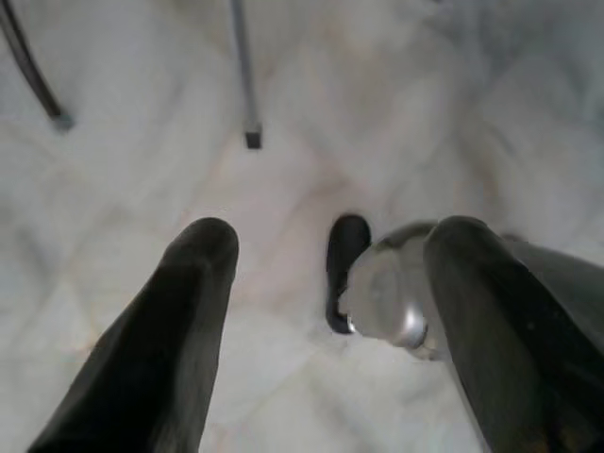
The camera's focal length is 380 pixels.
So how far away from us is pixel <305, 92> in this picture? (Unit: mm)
585
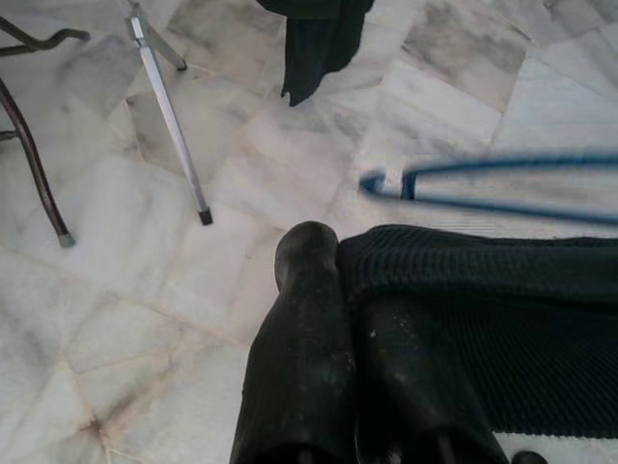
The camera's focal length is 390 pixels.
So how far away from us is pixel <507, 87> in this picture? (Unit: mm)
994
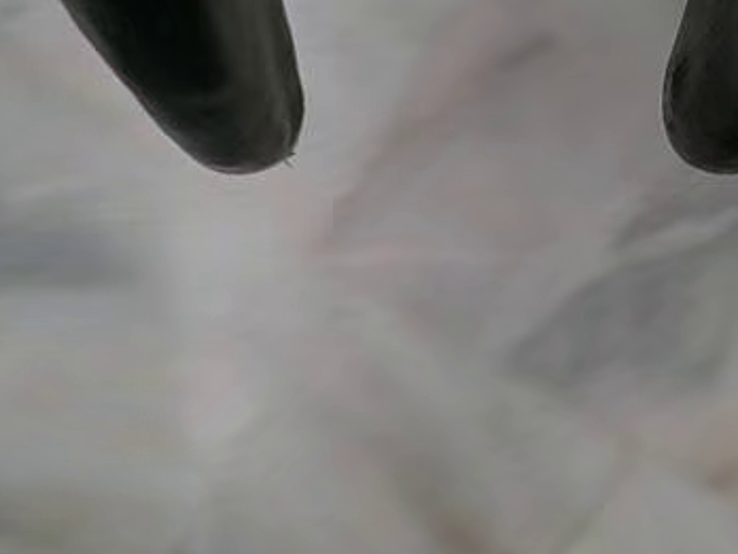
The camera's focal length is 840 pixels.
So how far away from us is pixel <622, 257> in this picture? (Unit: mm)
659
